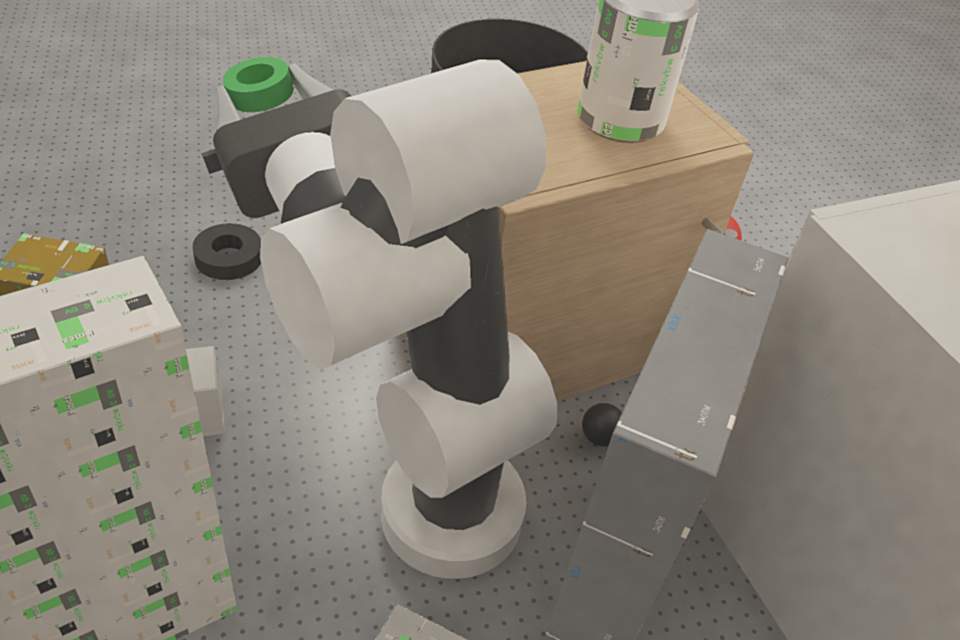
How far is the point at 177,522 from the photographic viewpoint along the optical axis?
553 millimetres

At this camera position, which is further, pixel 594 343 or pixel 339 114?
pixel 594 343

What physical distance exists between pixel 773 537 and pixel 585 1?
1056 mm

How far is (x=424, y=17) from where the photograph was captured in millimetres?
1373

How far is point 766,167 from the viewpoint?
46.00 inches

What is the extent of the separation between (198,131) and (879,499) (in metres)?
0.879

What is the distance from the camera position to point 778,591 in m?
0.691

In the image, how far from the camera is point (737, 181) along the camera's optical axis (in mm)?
734

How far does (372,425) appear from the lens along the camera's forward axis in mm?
800

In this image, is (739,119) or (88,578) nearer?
(88,578)

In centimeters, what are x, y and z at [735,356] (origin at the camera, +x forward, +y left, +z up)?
(51.0, -14.8, -2.1)

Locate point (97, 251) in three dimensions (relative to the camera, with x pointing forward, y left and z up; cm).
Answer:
(88.5, 38.5, 6.9)

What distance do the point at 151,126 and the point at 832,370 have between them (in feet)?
2.838

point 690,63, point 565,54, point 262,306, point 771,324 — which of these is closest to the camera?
point 771,324

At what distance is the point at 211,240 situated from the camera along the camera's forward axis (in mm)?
927

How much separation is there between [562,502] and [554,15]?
928 millimetres

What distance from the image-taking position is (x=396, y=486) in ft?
2.346
